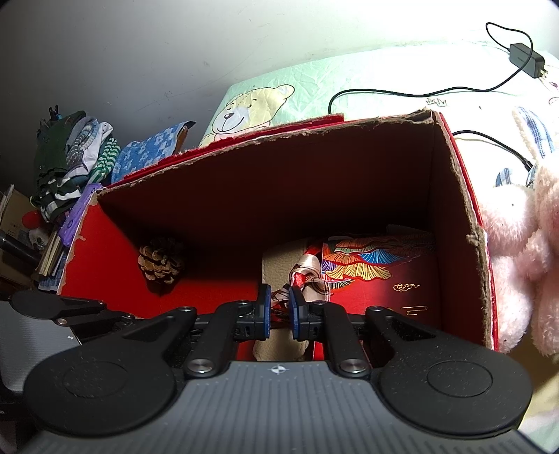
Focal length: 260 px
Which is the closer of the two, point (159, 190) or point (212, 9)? point (159, 190)
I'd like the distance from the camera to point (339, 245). 7.4 inches
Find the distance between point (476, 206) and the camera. 3.1 inches
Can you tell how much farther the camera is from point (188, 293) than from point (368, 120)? 5.9 inches
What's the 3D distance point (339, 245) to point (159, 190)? 5.9 inches
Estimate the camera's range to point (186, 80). 20.4 inches
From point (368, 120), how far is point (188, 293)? 9.8 inches
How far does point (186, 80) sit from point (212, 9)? 7.8 inches
